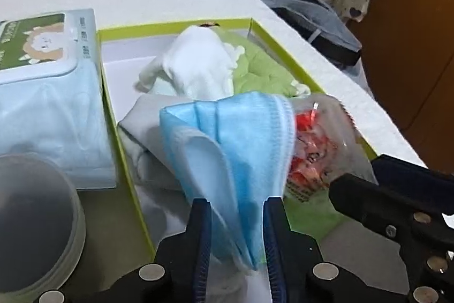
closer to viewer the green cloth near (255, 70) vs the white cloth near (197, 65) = white cloth
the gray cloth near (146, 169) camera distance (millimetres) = 177
